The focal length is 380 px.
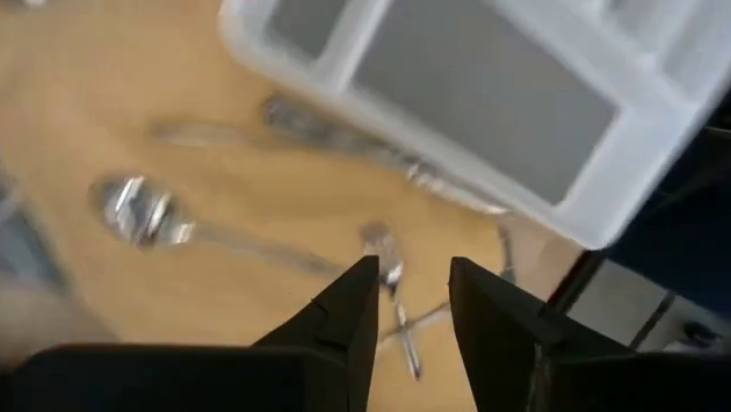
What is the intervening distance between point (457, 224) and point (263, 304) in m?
0.16

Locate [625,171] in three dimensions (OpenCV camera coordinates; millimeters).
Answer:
(204, -27, 290)

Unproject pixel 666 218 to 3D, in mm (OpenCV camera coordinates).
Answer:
(272, 12, 333)

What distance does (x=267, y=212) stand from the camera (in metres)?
0.25

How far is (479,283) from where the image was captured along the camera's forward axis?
0.08m

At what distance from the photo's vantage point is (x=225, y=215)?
0.25 metres

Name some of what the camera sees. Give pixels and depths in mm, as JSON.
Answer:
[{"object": "spoon", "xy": [151, 215], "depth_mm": 235}, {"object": "tan cloth", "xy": [99, 101], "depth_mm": 209}, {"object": "fork", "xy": [391, 287], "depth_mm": 289}, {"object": "white tray", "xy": [598, 206], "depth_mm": 297}]

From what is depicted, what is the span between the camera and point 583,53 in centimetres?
26.7

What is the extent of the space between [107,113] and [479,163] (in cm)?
24.3

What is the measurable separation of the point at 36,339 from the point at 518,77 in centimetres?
37.6

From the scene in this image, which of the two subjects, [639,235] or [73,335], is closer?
[73,335]

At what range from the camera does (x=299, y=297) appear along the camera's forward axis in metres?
0.28

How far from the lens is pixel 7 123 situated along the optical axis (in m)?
0.20

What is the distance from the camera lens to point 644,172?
0.912ft

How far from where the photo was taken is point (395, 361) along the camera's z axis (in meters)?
0.31

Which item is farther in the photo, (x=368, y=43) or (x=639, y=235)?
(x=639, y=235)

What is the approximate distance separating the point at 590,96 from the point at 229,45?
266mm

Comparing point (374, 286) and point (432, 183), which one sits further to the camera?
point (432, 183)
